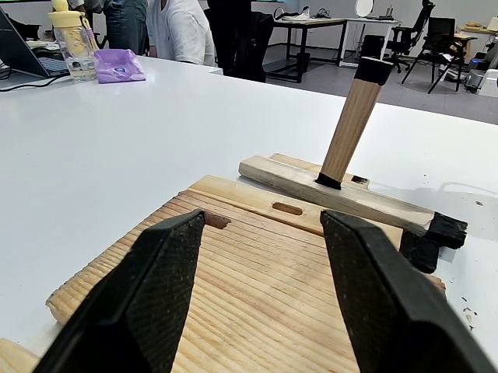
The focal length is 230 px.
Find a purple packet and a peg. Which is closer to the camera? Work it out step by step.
Purple packet: pixel (119, 65), depth ≈ 63.4 cm
Peg: pixel (350, 125), depth ≈ 22.6 cm
Compare the depths: 22.6 < 63.4
Answer: peg
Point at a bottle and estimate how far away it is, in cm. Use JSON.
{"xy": [74, 47], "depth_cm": 60.1}
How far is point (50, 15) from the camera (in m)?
0.547
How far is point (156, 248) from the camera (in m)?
0.064
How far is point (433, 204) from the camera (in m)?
0.278
